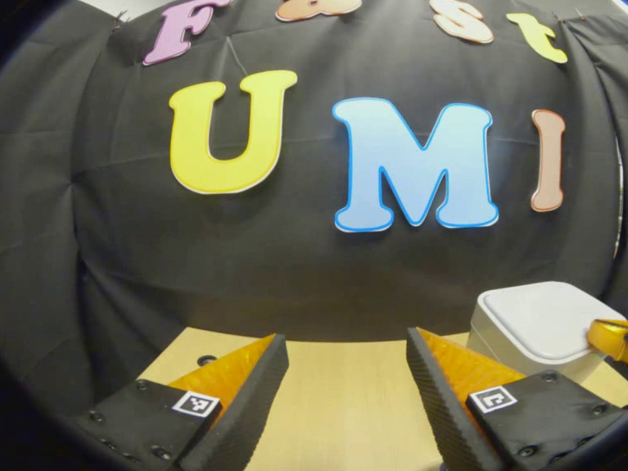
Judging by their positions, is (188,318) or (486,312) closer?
(486,312)

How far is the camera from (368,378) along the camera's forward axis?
1.685ft

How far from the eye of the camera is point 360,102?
1.728 feet

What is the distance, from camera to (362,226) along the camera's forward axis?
1.856 ft

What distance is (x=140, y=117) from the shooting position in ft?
2.052

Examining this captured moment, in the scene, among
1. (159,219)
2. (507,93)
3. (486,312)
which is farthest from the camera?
(159,219)

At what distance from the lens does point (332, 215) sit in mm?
606

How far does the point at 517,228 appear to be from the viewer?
52.7cm

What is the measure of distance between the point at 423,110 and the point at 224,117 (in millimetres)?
505

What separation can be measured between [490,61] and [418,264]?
670mm

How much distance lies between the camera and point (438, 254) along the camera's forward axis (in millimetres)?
573

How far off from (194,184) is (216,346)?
49.7 centimetres

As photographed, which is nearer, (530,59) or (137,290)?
(530,59)

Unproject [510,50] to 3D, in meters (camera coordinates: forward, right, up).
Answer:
(0.395, 0.545, 0.600)

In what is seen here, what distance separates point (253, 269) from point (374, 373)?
0.413 meters

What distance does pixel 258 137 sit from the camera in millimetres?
585

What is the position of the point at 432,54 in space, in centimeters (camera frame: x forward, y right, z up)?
(46.6, 29.1, 52.8)

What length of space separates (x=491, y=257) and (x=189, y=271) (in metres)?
0.808

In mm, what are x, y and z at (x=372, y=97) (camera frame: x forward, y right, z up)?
(529, 132, 369)

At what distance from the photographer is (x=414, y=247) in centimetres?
57.8

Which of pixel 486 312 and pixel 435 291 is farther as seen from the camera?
pixel 435 291

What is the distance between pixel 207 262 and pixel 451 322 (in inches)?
26.49

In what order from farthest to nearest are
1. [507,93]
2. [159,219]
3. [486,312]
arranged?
[159,219], [507,93], [486,312]
